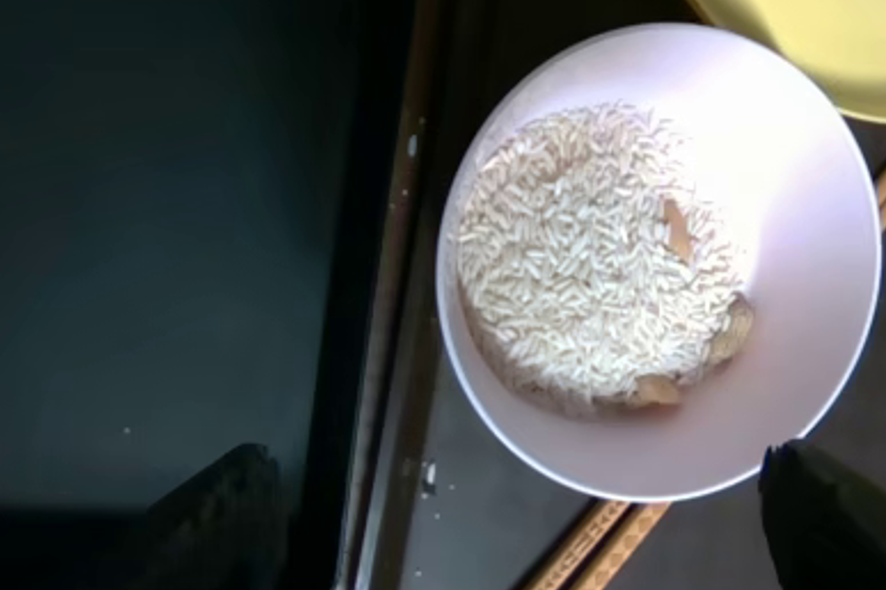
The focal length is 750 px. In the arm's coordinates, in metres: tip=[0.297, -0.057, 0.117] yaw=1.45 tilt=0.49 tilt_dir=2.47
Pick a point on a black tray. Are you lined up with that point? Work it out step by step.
Black tray: at (97, 1)
Where the gripper would land: (399, 316)
Gap right in the image ≈ -0.078 m
Gap up in the image ≈ 0.085 m
Image right, in the arm's axes = (cos(yaw), sin(yaw)) = (cos(1.45), sin(1.45)) = (0.121, 0.993)
Image up, in the arm's axes = (-sin(yaw), cos(yaw)) = (-0.993, 0.121)
Move = gap right × image right + gap up × image up = -0.078 × (0.121, 0.993) + 0.085 × (-0.993, 0.121) = (-0.094, -0.067) m
New position = tip + move = (0.297, -0.057) + (-0.094, -0.067) = (0.203, -0.124) m
Distance to move = √((-0.094)² + (-0.067)²) = 0.115 m
Lined up (within 0.02 m)? 0.115 ≥ 0.02, so no
